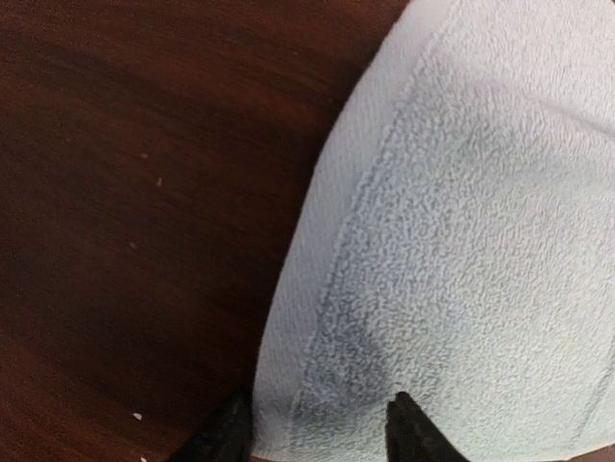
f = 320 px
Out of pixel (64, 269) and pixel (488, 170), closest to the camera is pixel (64, 269).
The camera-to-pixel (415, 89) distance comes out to 9.7 cm.
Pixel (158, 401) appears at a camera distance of 8.9 cm.
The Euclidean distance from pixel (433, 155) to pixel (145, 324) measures 10.7 cm.
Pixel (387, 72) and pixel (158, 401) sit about 13.0 cm from each other.
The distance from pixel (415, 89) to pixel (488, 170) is 4.0 cm.
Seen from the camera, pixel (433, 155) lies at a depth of 10.2 cm.
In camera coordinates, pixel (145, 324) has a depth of 8.7 cm.
